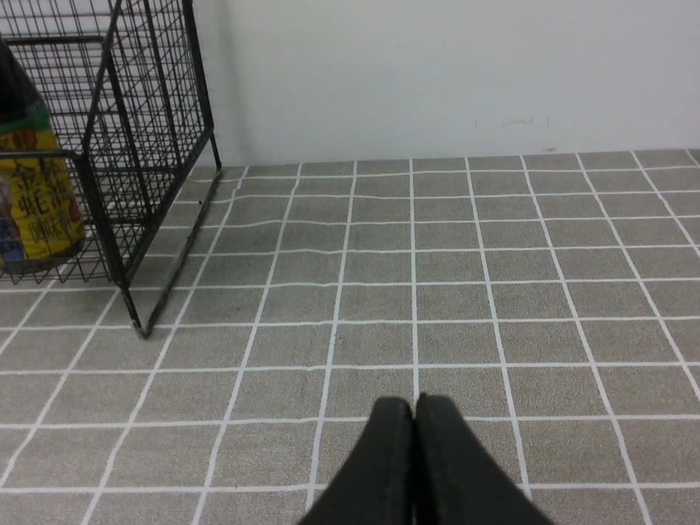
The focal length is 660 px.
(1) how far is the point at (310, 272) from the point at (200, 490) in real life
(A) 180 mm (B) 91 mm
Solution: A
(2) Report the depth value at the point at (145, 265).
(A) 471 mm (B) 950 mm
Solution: A
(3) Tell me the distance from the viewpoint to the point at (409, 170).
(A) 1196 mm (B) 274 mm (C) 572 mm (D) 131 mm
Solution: C
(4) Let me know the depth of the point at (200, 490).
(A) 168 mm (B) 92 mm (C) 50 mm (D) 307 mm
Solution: D
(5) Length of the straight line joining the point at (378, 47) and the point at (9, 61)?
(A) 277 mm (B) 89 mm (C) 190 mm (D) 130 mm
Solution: A
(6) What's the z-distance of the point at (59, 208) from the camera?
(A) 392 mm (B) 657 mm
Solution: A
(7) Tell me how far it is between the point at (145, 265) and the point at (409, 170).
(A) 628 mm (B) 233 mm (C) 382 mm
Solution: B
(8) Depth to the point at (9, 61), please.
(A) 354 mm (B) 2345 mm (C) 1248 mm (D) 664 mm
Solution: A
